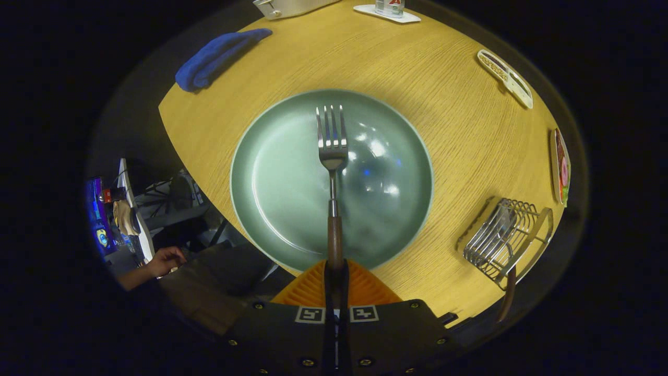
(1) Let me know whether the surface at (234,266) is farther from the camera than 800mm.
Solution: No.
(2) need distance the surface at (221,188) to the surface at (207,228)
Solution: 1225mm.
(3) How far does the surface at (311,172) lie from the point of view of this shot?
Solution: 178mm.
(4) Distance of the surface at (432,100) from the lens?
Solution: 155mm.
